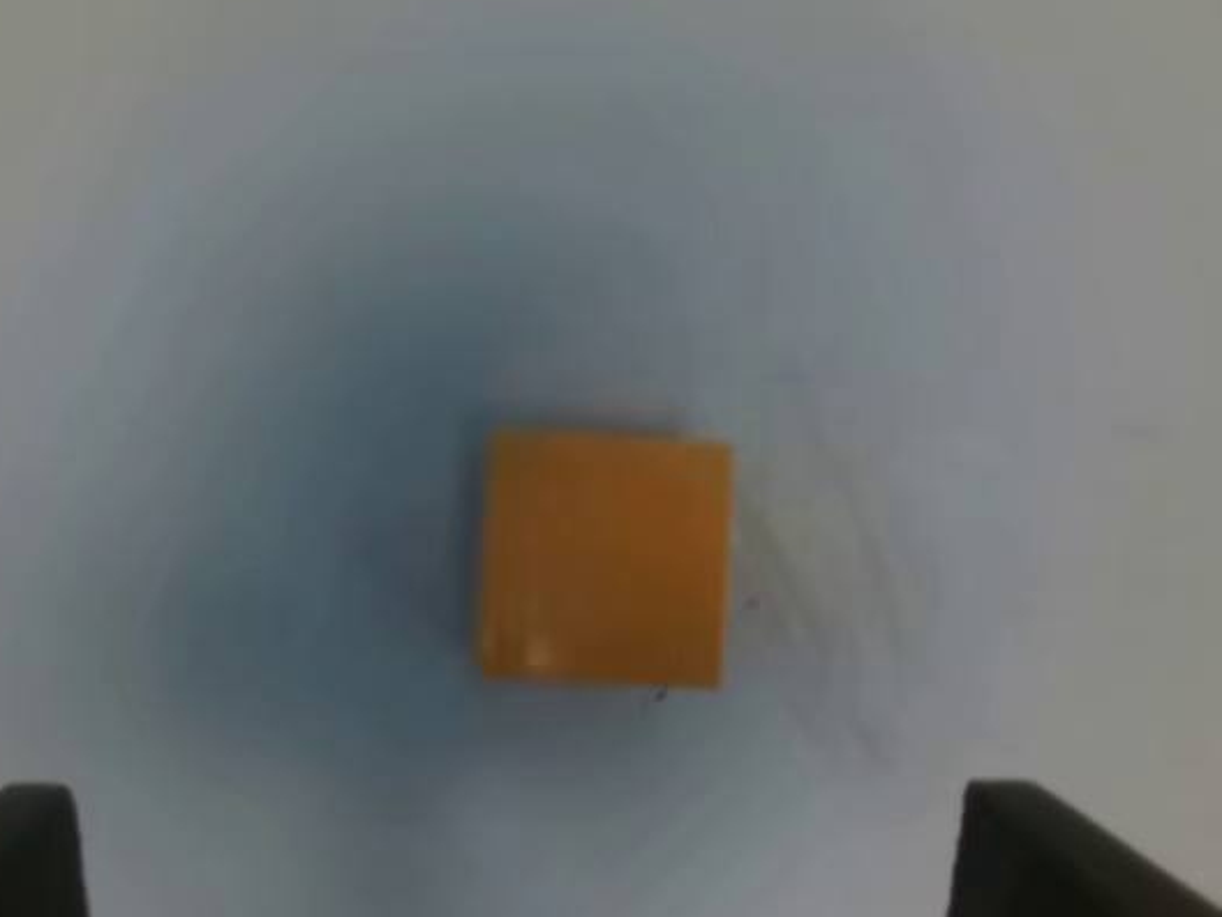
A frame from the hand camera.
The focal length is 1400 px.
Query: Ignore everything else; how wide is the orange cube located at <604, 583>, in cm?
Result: 4.0 cm
